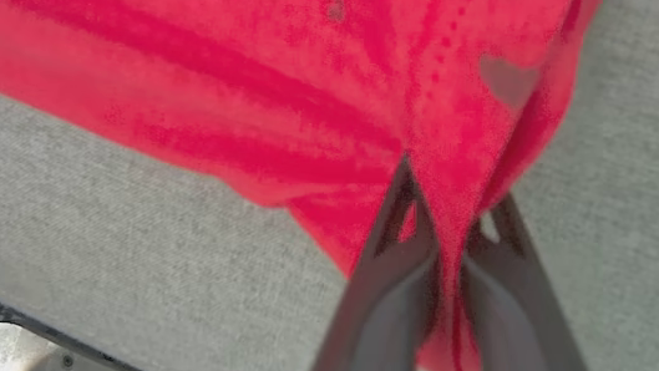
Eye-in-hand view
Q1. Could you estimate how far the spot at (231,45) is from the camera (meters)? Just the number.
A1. 0.151

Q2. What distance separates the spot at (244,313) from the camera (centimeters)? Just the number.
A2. 17.7

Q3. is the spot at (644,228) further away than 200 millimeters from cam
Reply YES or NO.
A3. NO

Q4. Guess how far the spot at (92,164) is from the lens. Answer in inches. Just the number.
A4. 7.2

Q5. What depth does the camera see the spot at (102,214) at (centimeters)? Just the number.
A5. 18.8

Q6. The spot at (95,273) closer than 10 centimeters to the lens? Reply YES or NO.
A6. NO

